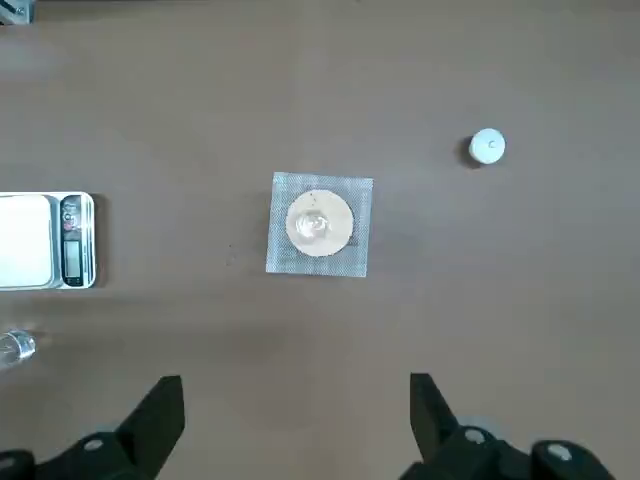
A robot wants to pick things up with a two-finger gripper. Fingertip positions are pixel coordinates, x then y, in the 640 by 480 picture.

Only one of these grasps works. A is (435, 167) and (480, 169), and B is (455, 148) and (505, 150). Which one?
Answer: B

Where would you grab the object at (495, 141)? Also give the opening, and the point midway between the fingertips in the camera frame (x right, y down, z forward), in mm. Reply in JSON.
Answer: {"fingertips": [[470, 129], [490, 170]], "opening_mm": 70, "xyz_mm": [247, -142, 598]}

